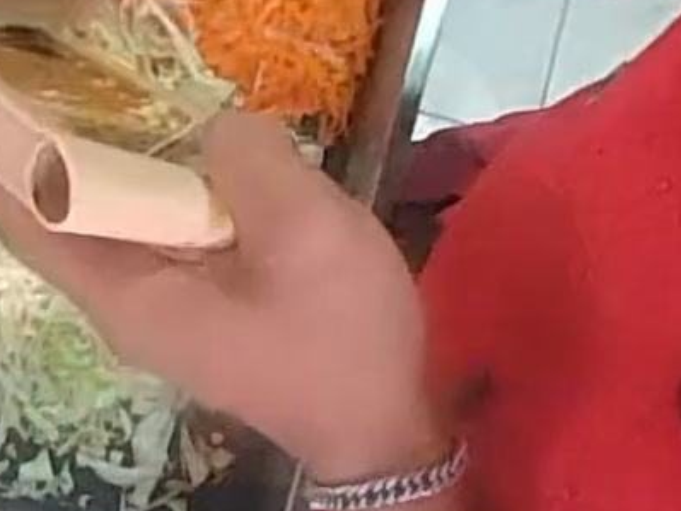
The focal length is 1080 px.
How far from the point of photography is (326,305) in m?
0.290

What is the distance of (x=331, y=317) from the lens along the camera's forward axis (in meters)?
0.289

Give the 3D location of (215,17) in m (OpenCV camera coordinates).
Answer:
(-0.070, -0.129, 0.599)

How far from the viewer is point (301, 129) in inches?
24.58

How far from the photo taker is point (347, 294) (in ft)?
0.952

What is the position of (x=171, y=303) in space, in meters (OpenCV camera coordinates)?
(-0.046, 0.013, 0.292)

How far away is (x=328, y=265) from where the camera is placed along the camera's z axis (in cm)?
29.1

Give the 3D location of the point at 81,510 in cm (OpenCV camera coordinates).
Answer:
(-13.3, 13.2, 54.0)

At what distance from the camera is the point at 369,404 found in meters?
0.297

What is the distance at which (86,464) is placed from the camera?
54.7 centimetres

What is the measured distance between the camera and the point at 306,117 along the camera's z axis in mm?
623

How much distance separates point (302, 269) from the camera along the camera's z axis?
0.954 feet
